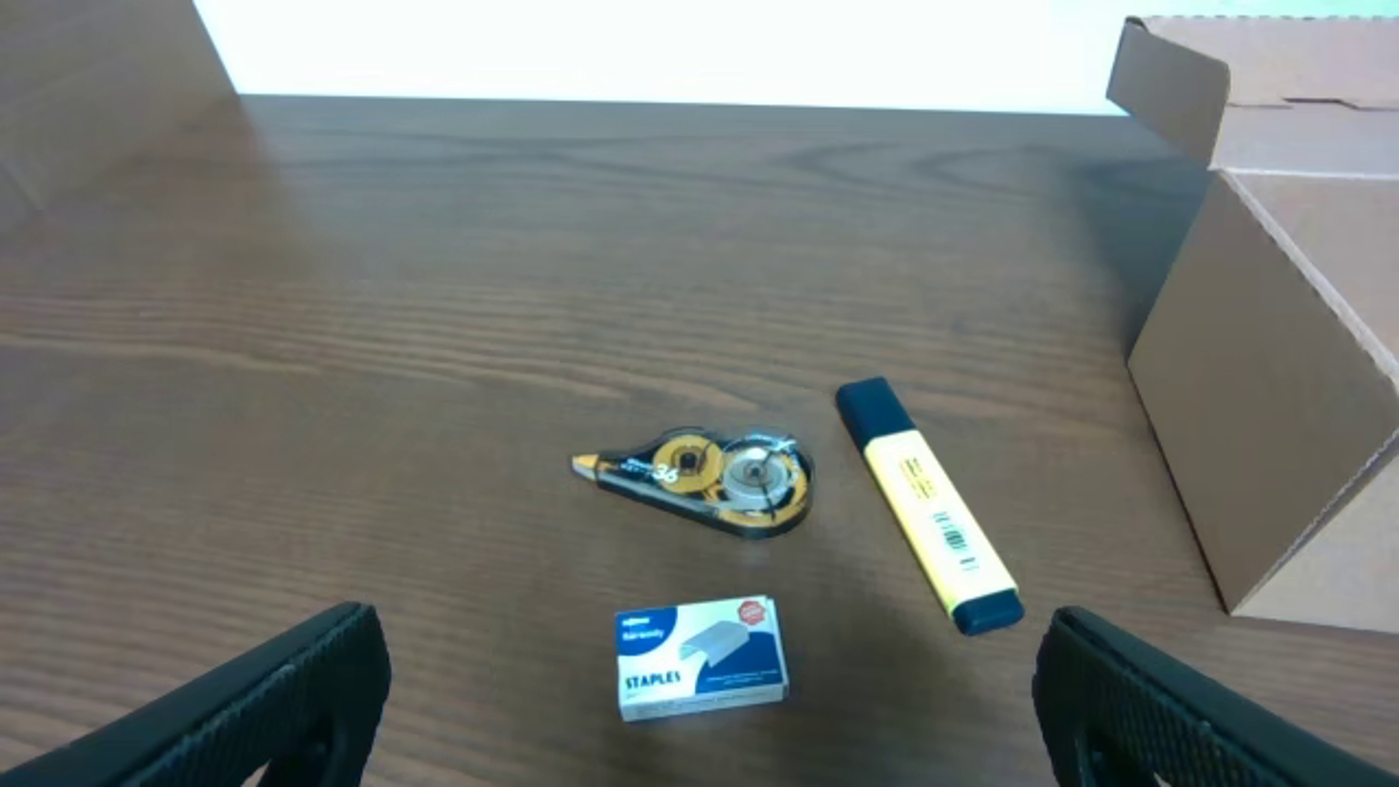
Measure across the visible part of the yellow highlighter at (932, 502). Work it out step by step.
Real span ~ 2.4 cm
Endpoints: (900, 521), (955, 489)
Apparent span = sqrt((955 - 900)**2 + (521 - 489)**2) = 64 px
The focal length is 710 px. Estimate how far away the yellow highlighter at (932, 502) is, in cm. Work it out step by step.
Distance = focal length * real span / apparent span = 710 * 2.4 / 64 = 26.6 cm
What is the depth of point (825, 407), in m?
0.32
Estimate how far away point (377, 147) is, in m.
0.54
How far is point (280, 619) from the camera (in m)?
0.25
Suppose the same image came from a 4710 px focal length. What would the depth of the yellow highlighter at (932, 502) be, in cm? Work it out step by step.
Distance = focal length * real span / apparent span = 4710 * 2.4 / 64 = 176.6 cm
